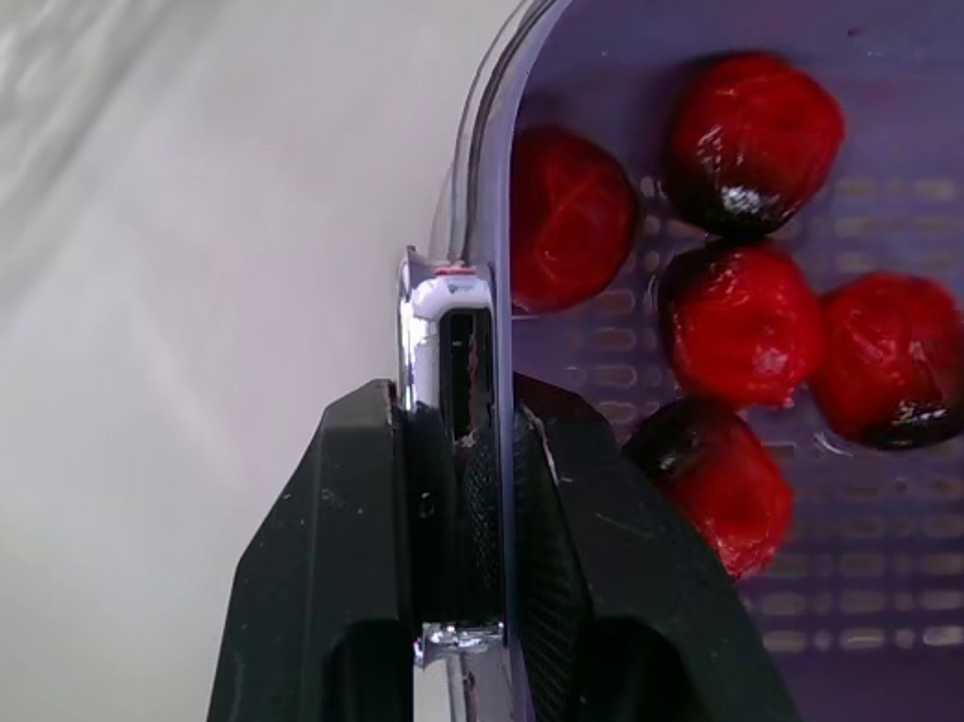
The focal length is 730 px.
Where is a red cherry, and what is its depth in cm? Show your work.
Pixel: (575, 209)
Opposite edges: (575, 137), (575, 303)
Size in pixels = 303 - 137 = 166 px
True size: about 2.8 cm
Distance from the camera = focal length * true size / size in pixels = 730 * 2.8 / 166 = 12.3 cm
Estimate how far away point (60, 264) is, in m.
0.166
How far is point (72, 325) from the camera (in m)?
0.166
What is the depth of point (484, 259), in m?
0.085
